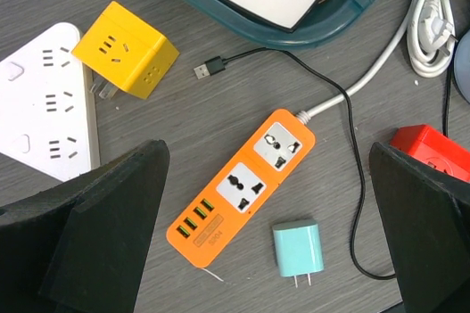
If the yellow cube socket at pixel (126,49) were spun around to face directly toward the loose teal charger, which side of the picture would it be facing, right or left?
right
In the camera image, if the gripper moves a little to the right, is it moving away from or toward the yellow cube socket at pixel (126,49)?
away from
Would a gripper starting at the right edge of the image have less or more risk of hitting the red cube socket at pixel (433,152) than one at the left edge?
more
When the loose teal charger is spotted before the white strip at pixel (44,101) during a straight side-to-side glance across the photo, toward which side, left or right, is the glance moving?
left
Scanning the image right to left, which of the white strip at pixel (44,101) or the orange power strip at pixel (244,185) would the arm reach last?
the white strip
Cutting away the image from the bottom up, is the white strip at pixel (44,101) gone before the red cube socket at pixel (433,152)?
no
